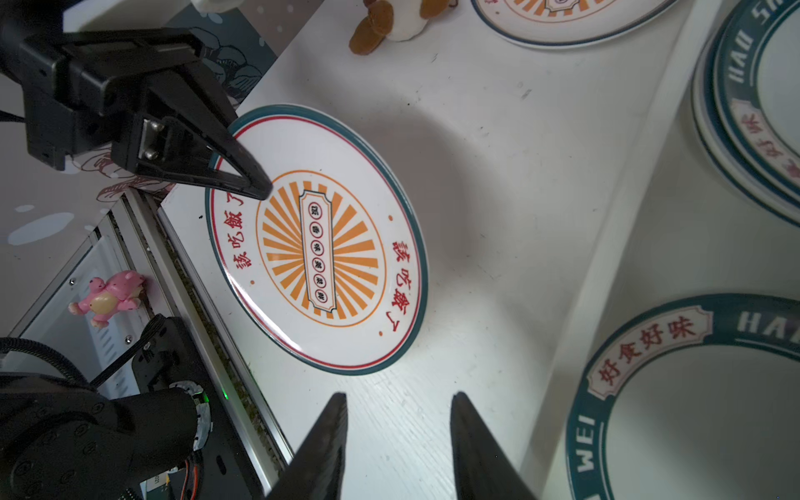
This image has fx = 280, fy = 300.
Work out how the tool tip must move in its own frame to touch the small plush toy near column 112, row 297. 316 mm to the left, 101 mm down, 196 mm forward
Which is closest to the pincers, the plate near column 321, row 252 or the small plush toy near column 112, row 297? plate
